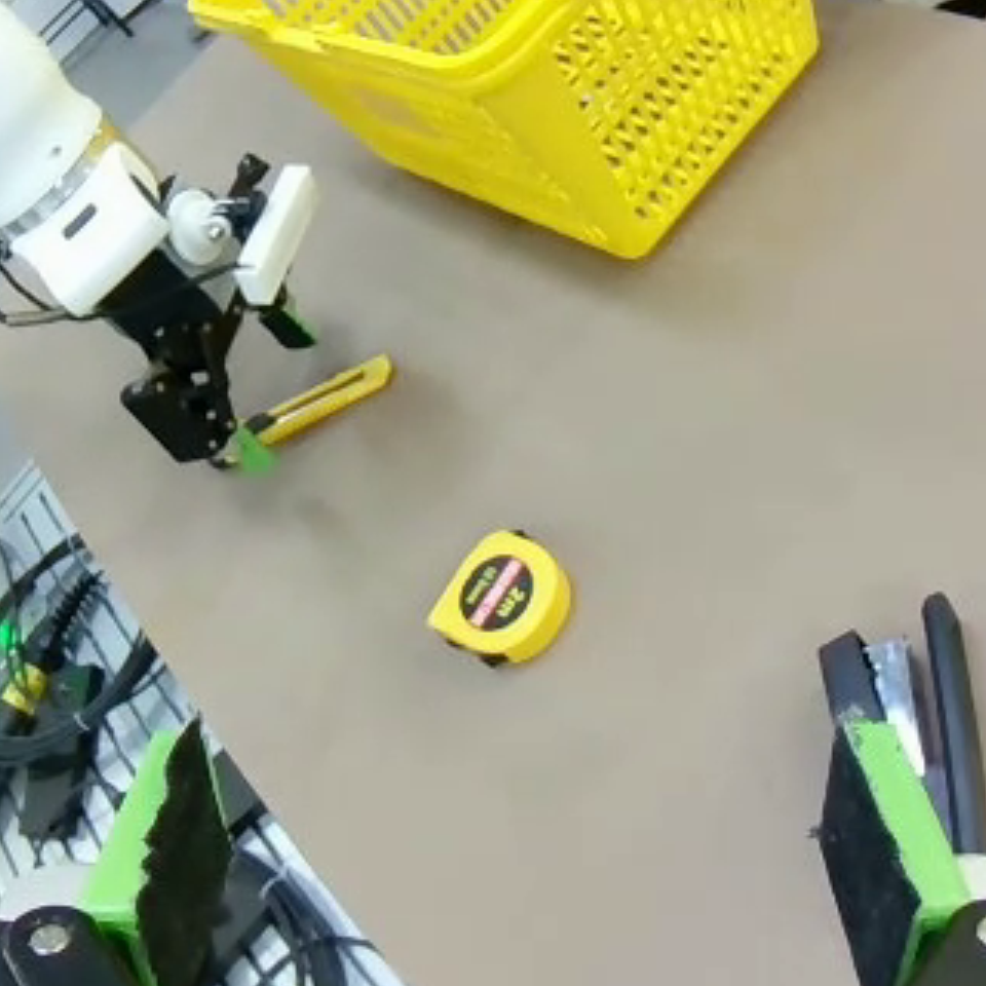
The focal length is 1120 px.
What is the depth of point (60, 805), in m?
0.806
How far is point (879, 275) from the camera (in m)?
0.537
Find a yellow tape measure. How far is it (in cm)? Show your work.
Location: (503, 605)
Opposite edges: (475, 651), (544, 548)
Apparent span = √((544 - 475)² + (651 - 548)²) = 124 px
True span ≈ 5.8 cm
Depth = focal length · true span / apparent span = 1120 · 5.8 / 124 = 52.4 cm
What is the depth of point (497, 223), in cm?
71.2
